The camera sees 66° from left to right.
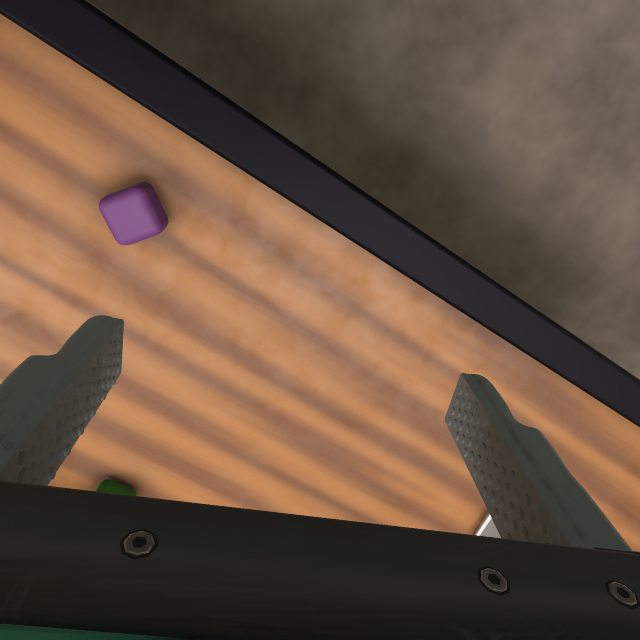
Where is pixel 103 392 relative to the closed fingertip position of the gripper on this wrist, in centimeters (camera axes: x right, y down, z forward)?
(-5.5, 0.4, -2.1)

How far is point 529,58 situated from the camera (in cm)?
109.7

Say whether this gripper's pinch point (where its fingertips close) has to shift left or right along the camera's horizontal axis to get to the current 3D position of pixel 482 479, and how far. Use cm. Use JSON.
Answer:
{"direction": "right", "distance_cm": 5.5}

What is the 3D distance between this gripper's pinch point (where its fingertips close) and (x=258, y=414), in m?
0.337

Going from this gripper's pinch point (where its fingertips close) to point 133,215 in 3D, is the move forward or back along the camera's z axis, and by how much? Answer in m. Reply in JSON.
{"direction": "forward", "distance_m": 0.207}

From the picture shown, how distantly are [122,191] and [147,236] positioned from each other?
37 millimetres

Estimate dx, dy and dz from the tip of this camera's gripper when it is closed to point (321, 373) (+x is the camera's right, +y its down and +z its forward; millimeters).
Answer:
(10, 34, 309)

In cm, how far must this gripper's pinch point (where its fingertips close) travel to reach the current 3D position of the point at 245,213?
27.2

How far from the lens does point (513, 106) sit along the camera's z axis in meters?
1.135

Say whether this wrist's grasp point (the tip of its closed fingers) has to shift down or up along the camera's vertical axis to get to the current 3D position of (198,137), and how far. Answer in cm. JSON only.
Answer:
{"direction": "up", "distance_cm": 15.6}

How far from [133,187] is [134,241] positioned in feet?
0.135

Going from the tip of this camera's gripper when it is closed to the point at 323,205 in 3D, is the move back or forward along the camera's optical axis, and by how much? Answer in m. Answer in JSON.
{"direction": "forward", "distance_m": 0.233}

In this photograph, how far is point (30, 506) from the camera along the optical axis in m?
0.067

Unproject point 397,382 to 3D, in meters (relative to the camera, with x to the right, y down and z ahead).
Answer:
(0.076, 0.062, 0.482)

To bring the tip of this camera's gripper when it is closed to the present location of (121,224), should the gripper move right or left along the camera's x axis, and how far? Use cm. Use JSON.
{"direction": "left", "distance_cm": 14.3}

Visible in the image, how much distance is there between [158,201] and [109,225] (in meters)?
0.042

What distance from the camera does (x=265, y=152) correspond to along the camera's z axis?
0.378 metres

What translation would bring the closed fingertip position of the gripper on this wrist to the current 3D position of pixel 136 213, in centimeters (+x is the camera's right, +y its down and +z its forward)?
(-13.0, -9.8, 20.6)

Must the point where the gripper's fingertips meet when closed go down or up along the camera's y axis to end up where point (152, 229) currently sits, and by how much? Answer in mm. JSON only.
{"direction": "up", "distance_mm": 87}

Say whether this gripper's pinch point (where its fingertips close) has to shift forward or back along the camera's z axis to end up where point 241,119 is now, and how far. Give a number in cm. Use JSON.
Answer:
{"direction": "forward", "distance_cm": 20.4}
